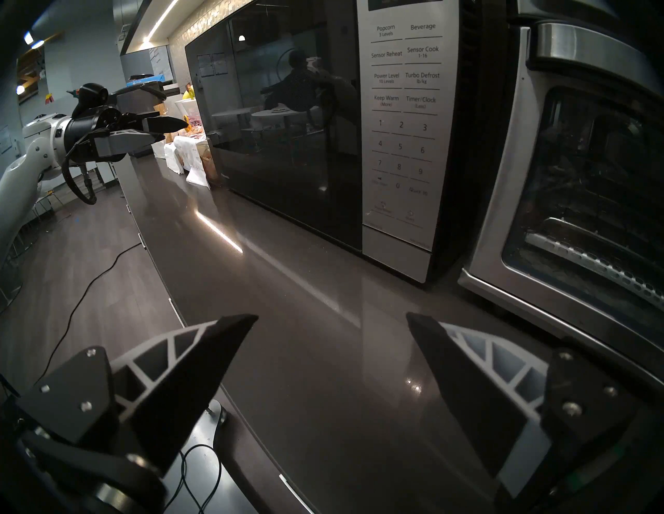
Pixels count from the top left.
- the silver control strip located at [399, 118] depth: 19.4 cm
- range to the point at [249, 59]: 29.6 cm
- the point at [546, 93] camera depth: 11.8 cm
- camera-nearest of the point at [124, 117] and the point at [234, 309]: the point at [234, 309]
